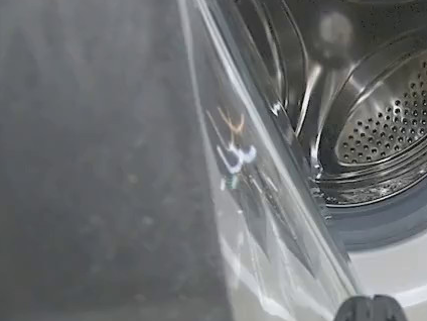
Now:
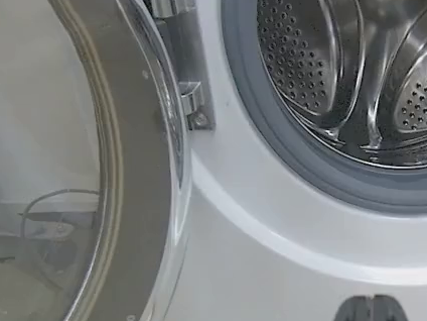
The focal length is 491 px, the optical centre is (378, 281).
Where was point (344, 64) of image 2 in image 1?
[290, 96]
